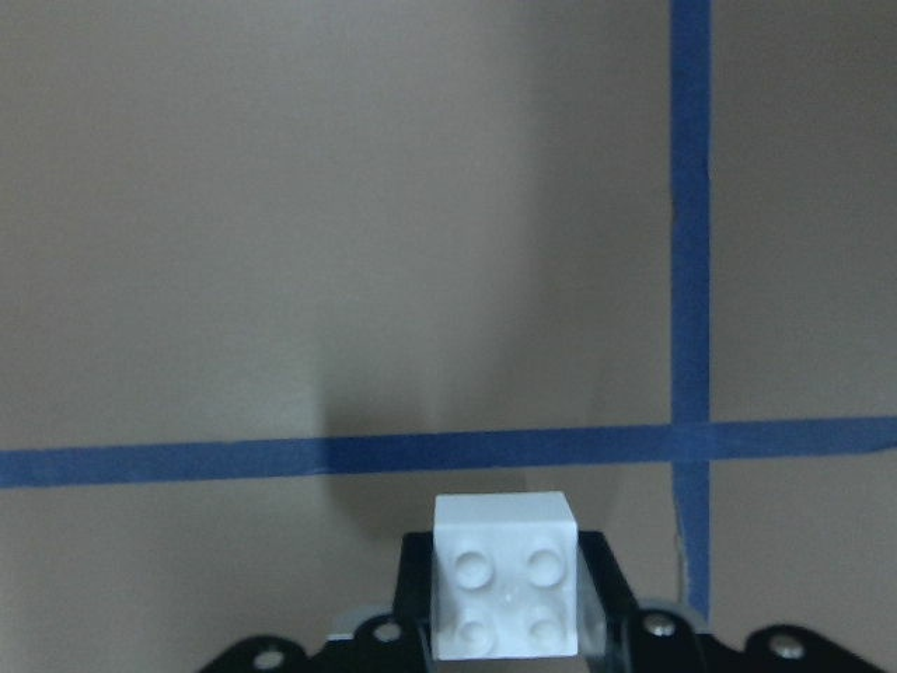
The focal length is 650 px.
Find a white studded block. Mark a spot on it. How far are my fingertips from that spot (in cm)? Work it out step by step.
Where the fingertips would meet: pixel (502, 572), depth ≈ 16.0 cm
White studded block: pixel (506, 546), depth ≈ 14.2 cm
Ahead = object depth − fingertip depth = 14.2 − 16.0 = -1.8 cm
Right of the fingertips ≈ -0.1 cm
Down from the fingertips ≈ -1.2 cm
Total distance = √(ahead² + right² + down²) = √((-1.8)² + (-0.1)² + (-1.2)²) = 2.2 cm
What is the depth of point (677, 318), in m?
0.168
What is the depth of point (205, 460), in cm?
16.9
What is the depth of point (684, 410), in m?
0.170
